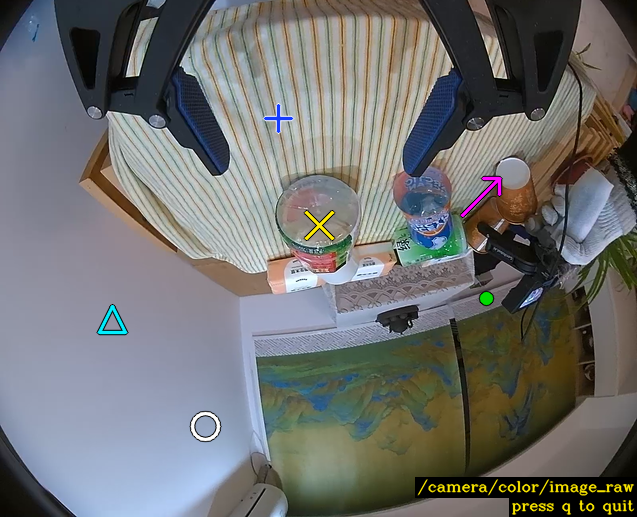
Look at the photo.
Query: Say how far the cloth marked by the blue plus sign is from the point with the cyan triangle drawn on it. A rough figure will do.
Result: 32 inches
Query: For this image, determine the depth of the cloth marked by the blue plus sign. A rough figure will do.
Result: 7 inches
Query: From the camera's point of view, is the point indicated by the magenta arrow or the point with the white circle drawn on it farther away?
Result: the point with the white circle drawn on it
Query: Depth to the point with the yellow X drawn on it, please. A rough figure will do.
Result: 9 inches
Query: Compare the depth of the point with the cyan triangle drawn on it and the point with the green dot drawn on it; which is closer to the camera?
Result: the point with the cyan triangle drawn on it
